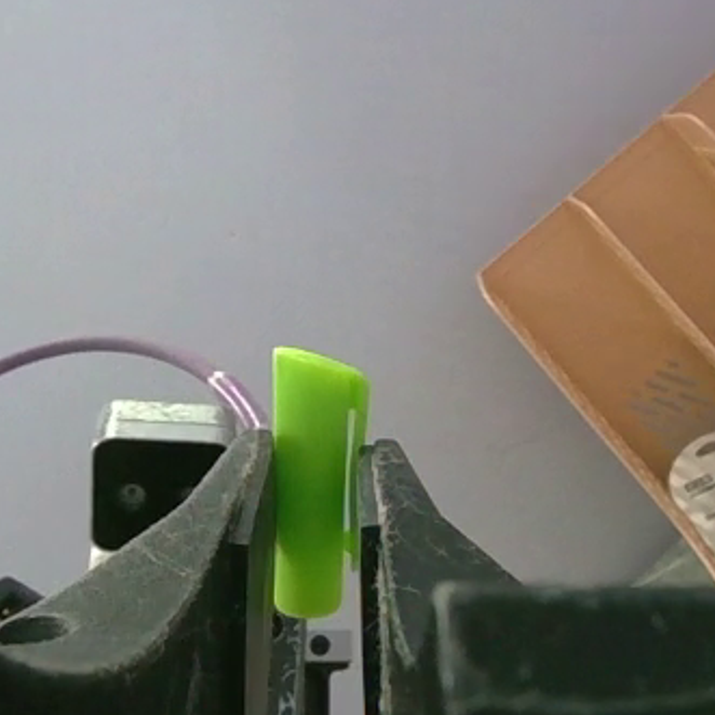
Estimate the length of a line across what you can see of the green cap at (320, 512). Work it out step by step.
True size ≈ 3.8 cm
Endpoints: (320, 355), (320, 616)
Size in pixels = 616 - 355 = 261 px
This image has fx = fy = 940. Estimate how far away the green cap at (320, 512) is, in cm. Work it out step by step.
Distance = focal length * true size / size in pixels = 940 * 3.8 / 261 = 13.7 cm
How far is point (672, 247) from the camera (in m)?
0.635
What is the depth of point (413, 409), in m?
0.740
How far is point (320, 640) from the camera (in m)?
0.267
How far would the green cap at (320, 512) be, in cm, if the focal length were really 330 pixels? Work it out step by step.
Distance = focal length * true size / size in pixels = 330 * 3.8 / 261 = 4.8 cm
